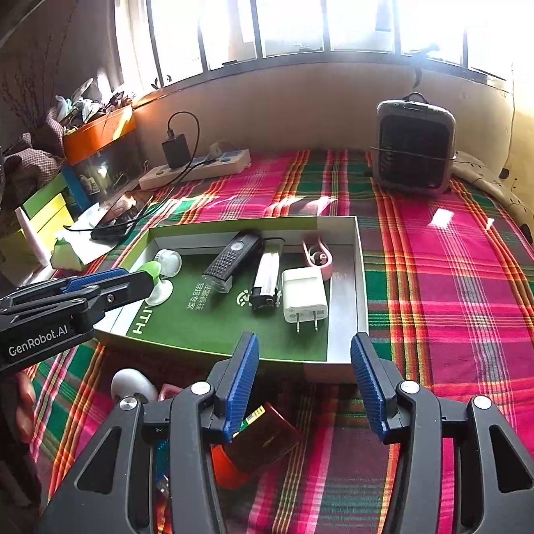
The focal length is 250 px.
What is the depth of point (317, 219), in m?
0.239
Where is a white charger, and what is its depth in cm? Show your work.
Position in the image: (302, 286)
Opposite edges: (300, 268), (307, 321)
Apparent size = sqrt((307 - 300)**2 + (321 - 268)**2) = 53 px
True size ~ 4.3 cm
Depth = focal length * true size / apparent size = 250 * 4.3 / 53 = 20.3 cm
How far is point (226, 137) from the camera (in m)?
0.510
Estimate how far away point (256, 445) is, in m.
0.112
